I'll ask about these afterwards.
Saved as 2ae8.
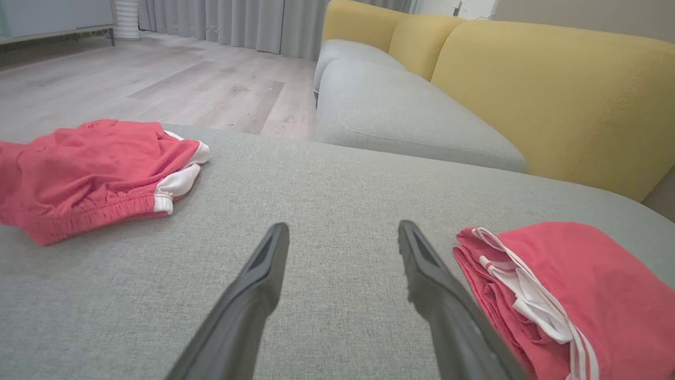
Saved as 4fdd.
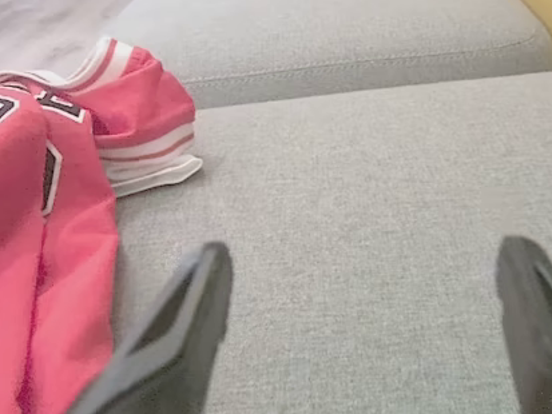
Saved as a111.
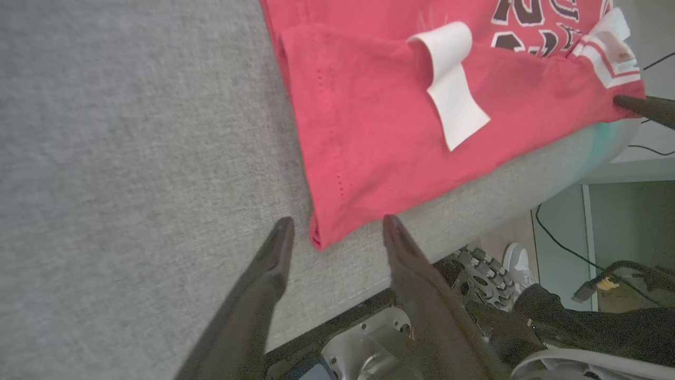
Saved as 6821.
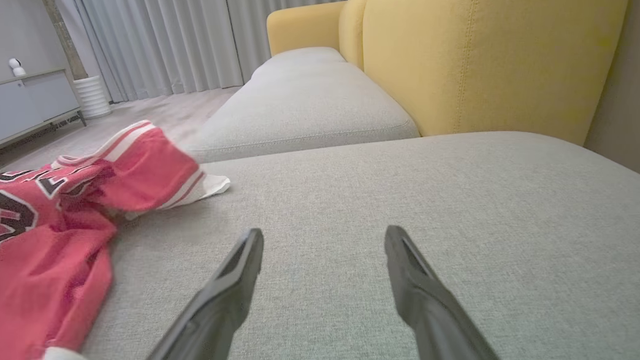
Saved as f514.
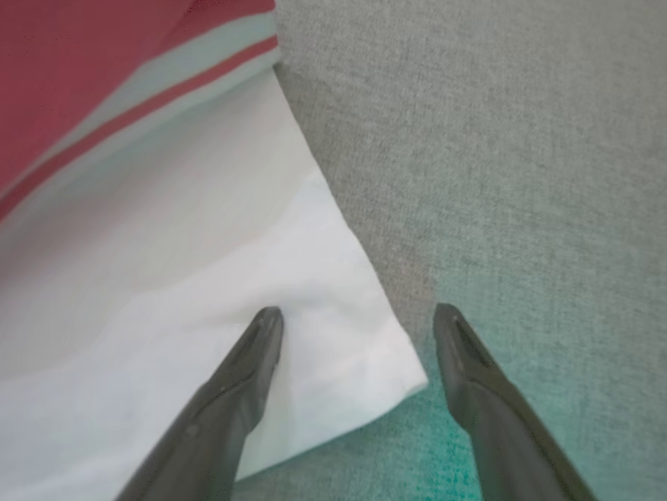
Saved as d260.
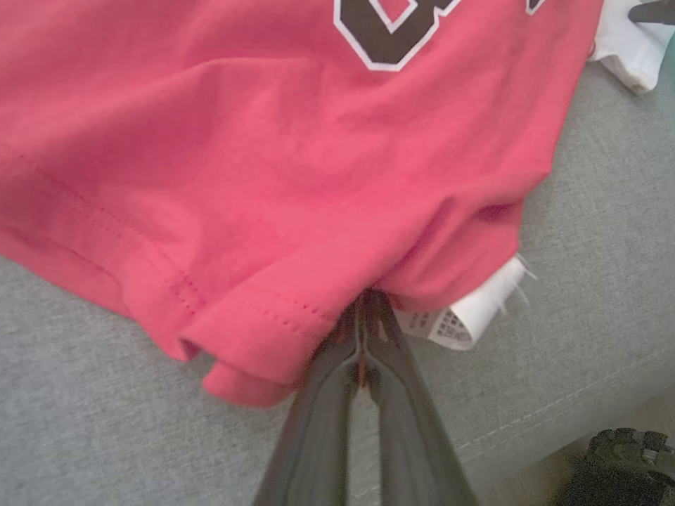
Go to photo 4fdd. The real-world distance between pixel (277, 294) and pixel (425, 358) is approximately 6.8 centimeters.
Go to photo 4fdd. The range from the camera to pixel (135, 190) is 35.8 centimeters.
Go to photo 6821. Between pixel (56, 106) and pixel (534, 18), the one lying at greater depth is pixel (56, 106).
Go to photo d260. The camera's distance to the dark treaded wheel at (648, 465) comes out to 33.7 centimeters.
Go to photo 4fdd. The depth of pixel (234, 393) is 23.2 centimeters.
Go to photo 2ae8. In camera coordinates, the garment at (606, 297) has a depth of 21.9 centimeters.
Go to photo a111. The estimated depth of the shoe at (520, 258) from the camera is 76.5 centimeters.
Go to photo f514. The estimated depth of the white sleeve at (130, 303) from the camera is 10.4 centimeters.
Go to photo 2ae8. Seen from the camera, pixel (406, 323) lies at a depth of 20.8 centimeters.
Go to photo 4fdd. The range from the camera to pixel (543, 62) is 66.4 centimeters.
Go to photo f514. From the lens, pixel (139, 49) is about 9.2 centimeters away.
